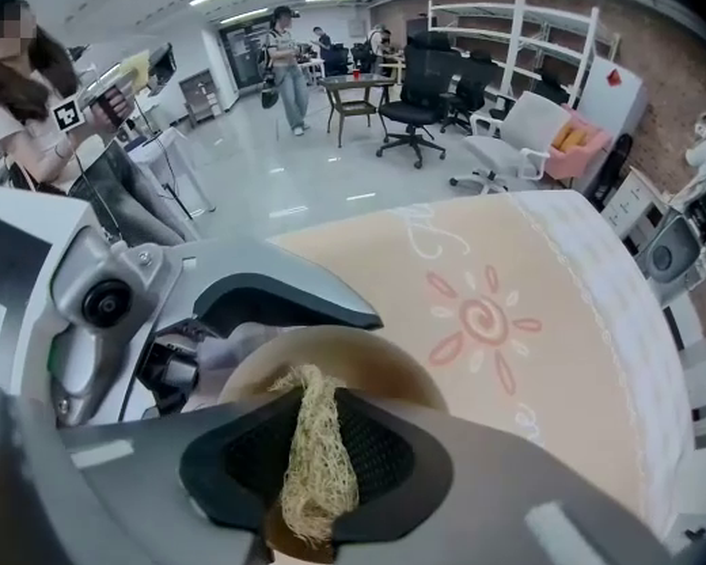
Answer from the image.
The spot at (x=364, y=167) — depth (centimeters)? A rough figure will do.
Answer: Somewhere near 176 cm.
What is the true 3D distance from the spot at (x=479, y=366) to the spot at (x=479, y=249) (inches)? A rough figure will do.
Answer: About 5 in apart.
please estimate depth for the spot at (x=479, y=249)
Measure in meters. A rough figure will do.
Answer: Roughly 0.20 m.
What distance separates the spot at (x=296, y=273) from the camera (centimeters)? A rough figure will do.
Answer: 10 cm or so.
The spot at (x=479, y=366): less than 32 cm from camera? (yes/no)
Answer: yes
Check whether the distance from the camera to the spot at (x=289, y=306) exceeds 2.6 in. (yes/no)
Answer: yes
